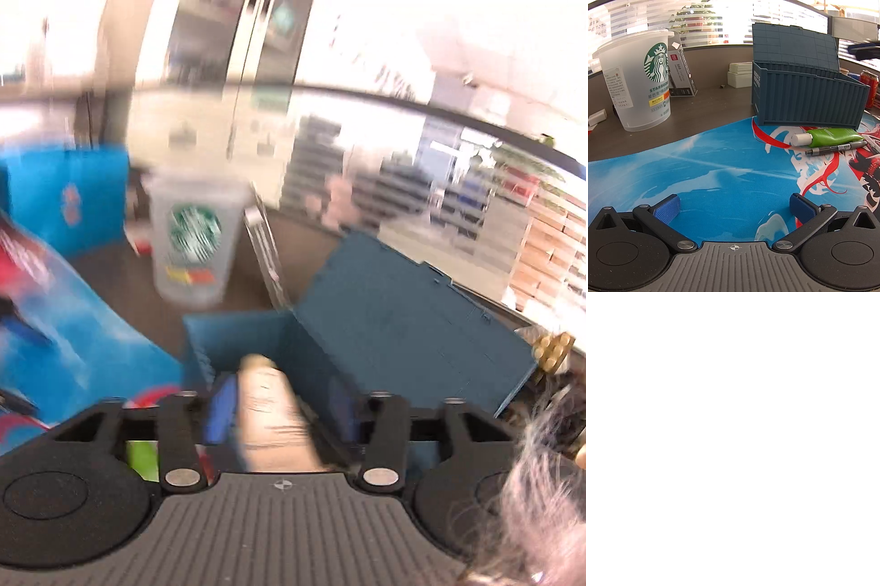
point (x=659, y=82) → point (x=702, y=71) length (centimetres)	22.2
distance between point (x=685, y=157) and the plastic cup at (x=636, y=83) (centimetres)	15.8
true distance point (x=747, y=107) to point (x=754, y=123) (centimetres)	8.0
